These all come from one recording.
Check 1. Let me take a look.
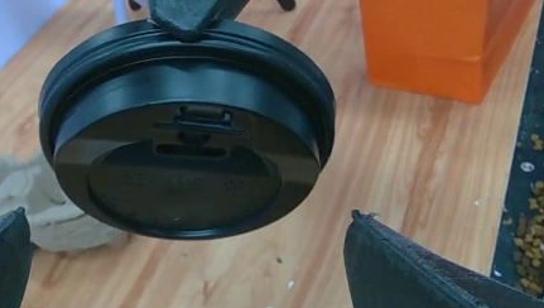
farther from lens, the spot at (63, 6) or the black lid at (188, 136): the spot at (63, 6)
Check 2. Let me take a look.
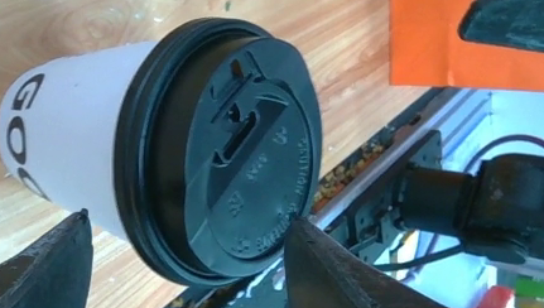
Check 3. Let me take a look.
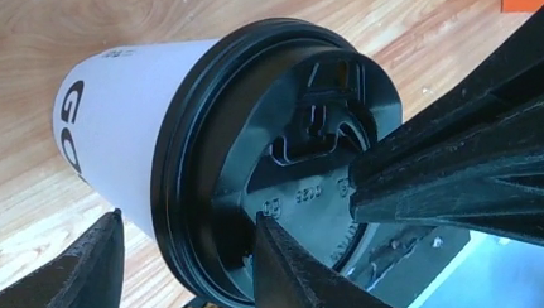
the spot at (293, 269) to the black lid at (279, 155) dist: 0.05 m
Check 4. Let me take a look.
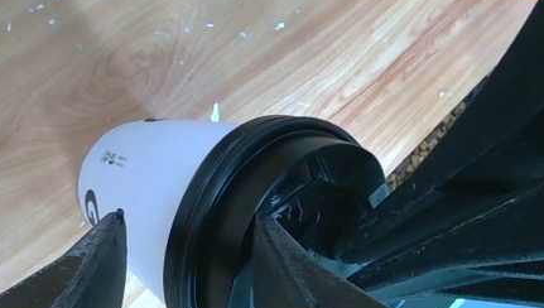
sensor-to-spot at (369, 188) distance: 0.18 m
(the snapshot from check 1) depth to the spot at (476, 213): 0.46 m
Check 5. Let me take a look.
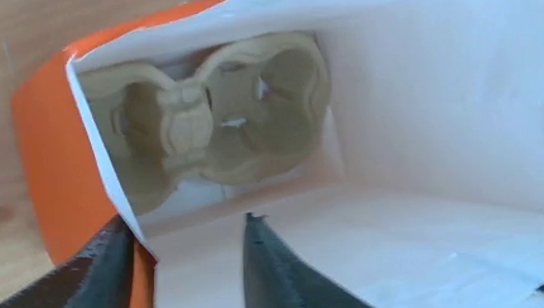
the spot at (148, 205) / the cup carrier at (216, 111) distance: 0.08 m
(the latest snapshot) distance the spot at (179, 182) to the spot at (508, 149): 0.20 m
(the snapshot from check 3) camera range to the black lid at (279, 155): 0.15 m
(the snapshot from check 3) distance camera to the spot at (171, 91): 0.16 m
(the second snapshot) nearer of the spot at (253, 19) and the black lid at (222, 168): the black lid at (222, 168)
